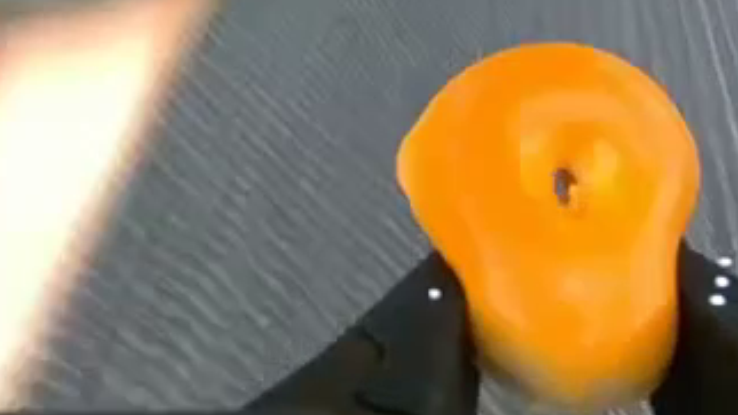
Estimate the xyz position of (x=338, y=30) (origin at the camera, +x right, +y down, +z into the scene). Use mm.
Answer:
(-9, -58, 243)

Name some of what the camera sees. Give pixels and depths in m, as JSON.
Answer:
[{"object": "orange donut", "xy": [551, 251], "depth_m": 0.086}]

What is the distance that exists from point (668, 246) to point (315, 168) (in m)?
0.132

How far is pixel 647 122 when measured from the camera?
9.2cm

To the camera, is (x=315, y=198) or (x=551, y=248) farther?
(x=315, y=198)

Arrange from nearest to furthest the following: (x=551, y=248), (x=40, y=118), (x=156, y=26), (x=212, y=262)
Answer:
(x=551, y=248)
(x=212, y=262)
(x=40, y=118)
(x=156, y=26)

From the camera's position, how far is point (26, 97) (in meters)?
0.226

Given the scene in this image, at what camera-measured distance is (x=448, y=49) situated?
0.776 feet

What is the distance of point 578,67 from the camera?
0.095 meters

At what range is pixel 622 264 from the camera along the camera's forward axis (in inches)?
3.32

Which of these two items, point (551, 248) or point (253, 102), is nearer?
point (551, 248)

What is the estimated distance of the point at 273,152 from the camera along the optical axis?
21.1cm

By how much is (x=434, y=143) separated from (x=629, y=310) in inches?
1.27

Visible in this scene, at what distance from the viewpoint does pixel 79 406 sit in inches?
6.70

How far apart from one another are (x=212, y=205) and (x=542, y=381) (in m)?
0.132

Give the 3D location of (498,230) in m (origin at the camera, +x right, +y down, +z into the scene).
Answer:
(0.016, 0.003, 0.089)

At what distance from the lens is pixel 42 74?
0.232 meters

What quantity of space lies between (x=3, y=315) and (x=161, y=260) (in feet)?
0.113
